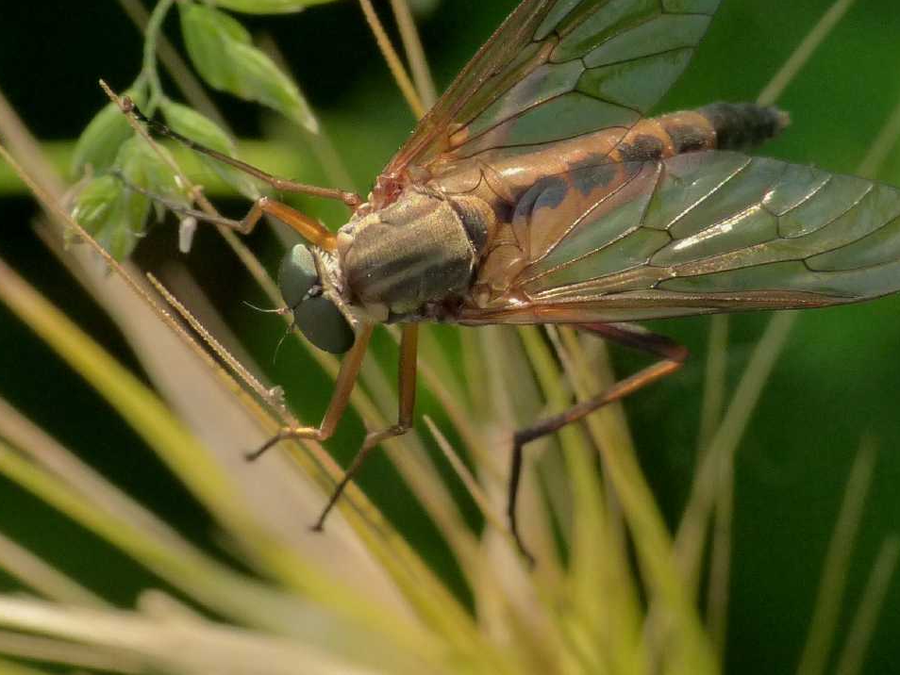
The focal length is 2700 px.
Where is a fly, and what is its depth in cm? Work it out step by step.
Pixel: (597, 168)
Endpoints: (259, 452), (773, 107)
Size in pixels = √((773 - 259)² + (452 - 107)²) = 619 px
Real size ≈ 1.3 cm
Distance from the camera = focal length · real size / size in pixels = 2700 · 1.3 / 619 = 5.7 cm
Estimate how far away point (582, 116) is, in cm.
5.9
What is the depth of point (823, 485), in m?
0.073
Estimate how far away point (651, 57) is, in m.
0.059
